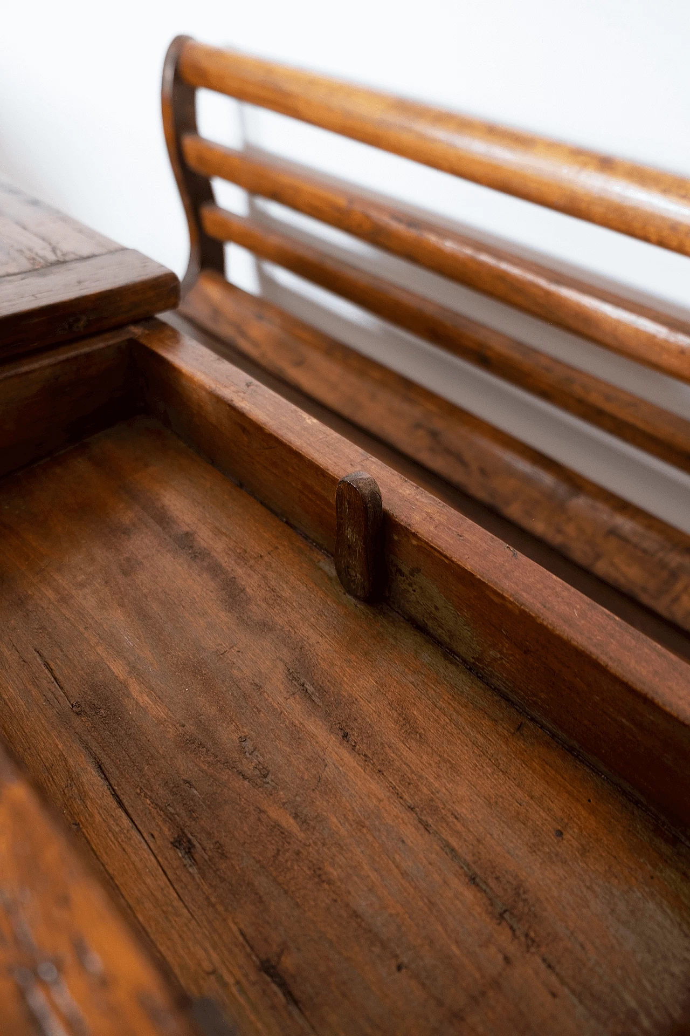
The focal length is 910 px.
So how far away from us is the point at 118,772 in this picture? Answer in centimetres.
46.4

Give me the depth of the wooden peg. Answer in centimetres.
49.4

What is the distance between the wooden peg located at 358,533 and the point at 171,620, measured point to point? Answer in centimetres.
12.2

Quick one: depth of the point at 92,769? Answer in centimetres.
46.6

